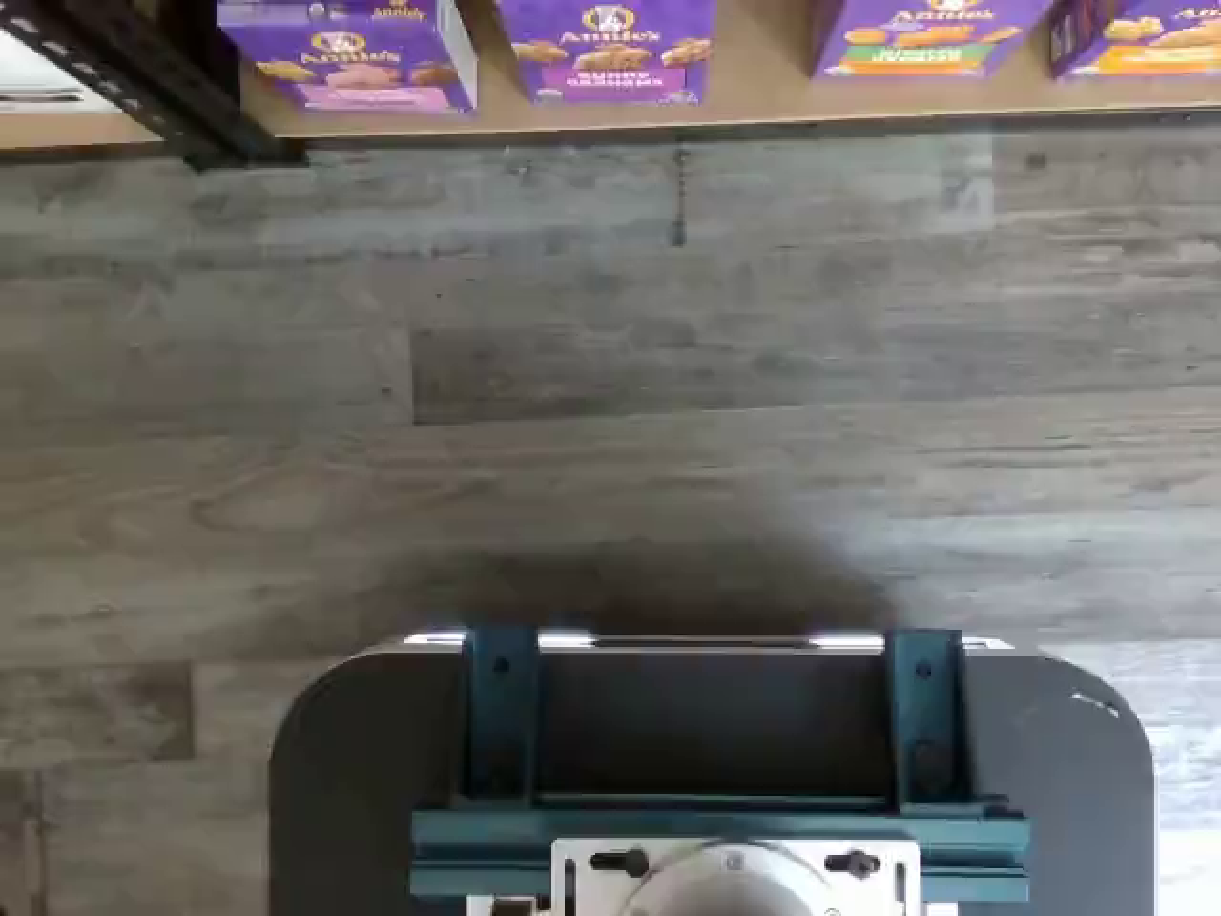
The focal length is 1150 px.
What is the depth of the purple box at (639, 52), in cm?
80.6
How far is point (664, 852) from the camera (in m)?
0.593
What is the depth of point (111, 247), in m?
1.004
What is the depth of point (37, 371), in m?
1.004
